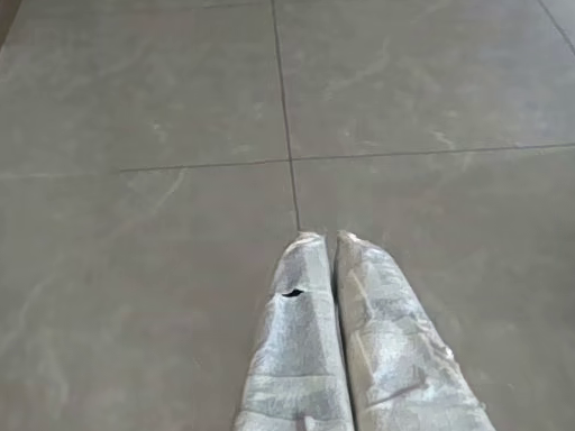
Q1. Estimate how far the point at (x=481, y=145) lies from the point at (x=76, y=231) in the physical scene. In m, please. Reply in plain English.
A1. The point at (x=76, y=231) and the point at (x=481, y=145) sit about 0.70 m from each other.

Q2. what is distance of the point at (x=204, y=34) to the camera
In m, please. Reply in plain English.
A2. The distance between the lens and the point at (x=204, y=34) is 1.64 m.

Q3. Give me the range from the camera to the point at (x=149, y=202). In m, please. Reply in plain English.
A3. In this image, the depth of the point at (x=149, y=202) is roughly 1.20 m.

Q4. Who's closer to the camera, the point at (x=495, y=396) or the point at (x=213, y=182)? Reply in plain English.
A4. Of the two, the point at (x=495, y=396) and the point at (x=213, y=182), the one nearest the camera is the point at (x=495, y=396).

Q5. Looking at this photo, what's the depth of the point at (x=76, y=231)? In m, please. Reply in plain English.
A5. The camera sees the point at (x=76, y=231) at a depth of 1.15 m.

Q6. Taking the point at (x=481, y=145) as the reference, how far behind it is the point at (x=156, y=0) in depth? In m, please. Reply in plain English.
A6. Taking the point at (x=481, y=145) as the reference, the point at (x=156, y=0) is farther away by 0.46 m.

